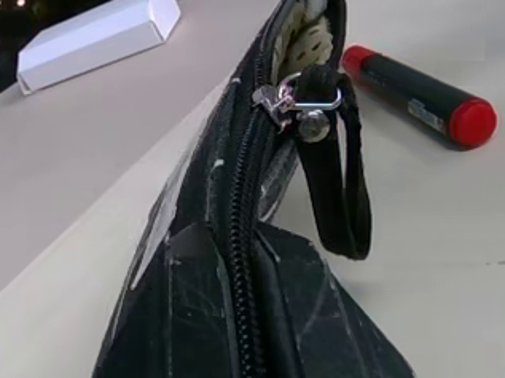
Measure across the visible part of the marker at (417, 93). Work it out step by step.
Real size ≈ 1.7 cm
Edges: (408, 113), (427, 76)
Size in the image = √((427 − 408)² + (113 − 76)²) = 42 px
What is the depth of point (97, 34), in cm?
61.5
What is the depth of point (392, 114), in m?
0.28
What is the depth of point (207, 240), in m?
0.09
